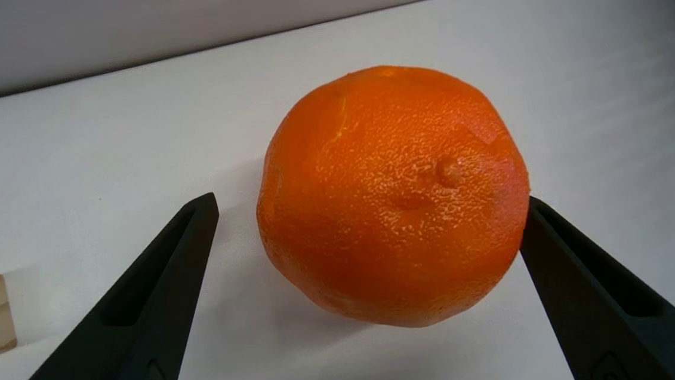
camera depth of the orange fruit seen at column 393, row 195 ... 0.078 m
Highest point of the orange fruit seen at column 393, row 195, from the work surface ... 0.080 m
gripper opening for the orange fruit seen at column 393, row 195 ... 0.062 m
